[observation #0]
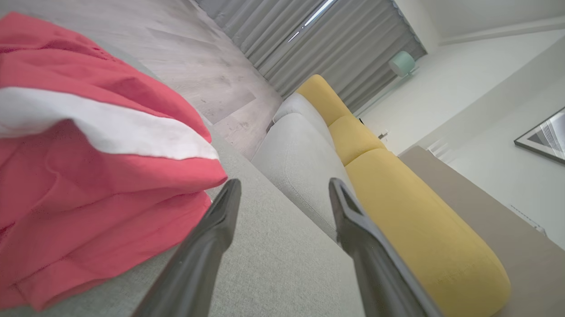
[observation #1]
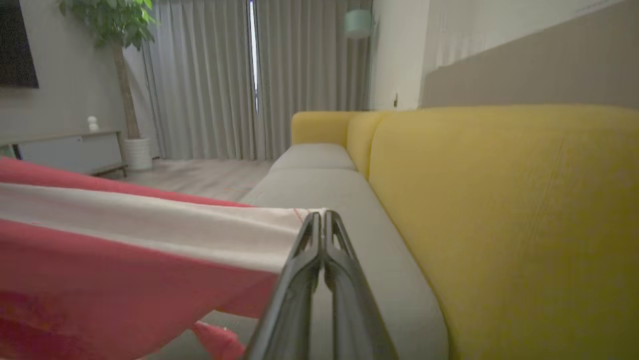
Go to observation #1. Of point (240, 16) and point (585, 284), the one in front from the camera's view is point (585, 284).
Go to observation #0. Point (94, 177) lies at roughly 12 cm from the camera.
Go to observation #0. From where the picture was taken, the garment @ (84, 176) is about 12 cm away.
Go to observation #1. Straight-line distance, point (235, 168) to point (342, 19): 224 cm.
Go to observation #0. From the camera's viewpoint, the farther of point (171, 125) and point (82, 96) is point (171, 125).
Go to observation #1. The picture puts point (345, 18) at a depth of 257 cm.
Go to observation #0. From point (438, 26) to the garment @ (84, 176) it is 416 cm.
